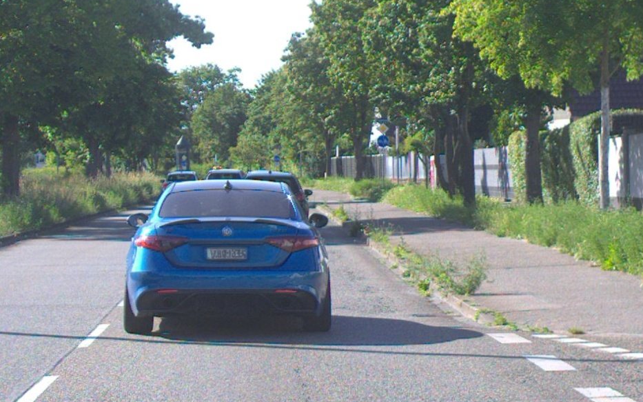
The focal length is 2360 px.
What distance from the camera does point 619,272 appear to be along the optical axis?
101 ft

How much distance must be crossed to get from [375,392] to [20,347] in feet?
18.0

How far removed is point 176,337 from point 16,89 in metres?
38.5

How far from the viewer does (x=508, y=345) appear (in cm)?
1994

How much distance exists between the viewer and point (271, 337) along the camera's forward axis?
2099 cm

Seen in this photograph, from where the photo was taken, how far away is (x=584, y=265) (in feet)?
107

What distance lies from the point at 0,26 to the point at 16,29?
3313 millimetres

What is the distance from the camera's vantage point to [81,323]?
23.2 meters

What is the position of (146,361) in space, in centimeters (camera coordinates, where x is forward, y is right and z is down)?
(1852, -137, 125)

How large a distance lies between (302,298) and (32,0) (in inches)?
1624

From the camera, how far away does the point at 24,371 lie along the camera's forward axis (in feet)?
58.3

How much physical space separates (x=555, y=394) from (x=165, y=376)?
3.20m

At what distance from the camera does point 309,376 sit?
16870 millimetres

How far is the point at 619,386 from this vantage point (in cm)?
1579

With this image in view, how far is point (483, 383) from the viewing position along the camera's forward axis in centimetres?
1620

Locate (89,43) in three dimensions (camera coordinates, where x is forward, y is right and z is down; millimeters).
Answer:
(59804, -5885, -3979)

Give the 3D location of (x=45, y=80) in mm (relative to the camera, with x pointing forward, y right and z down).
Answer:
(59990, -7038, -3051)
